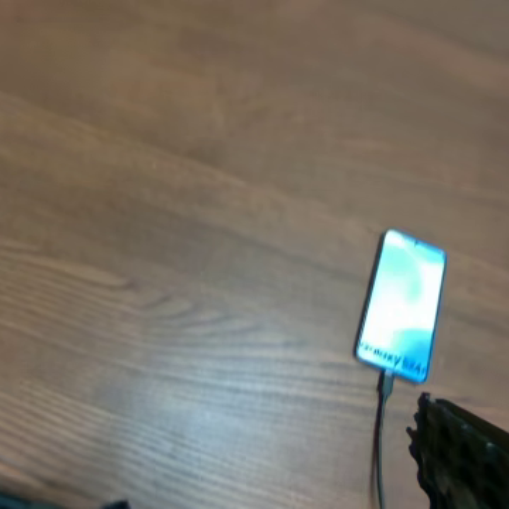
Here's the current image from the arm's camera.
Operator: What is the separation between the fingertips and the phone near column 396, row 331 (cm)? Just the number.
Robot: 43.1
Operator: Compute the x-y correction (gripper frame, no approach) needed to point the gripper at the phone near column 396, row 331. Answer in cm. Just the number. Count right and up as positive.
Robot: (20.1, -20.7)
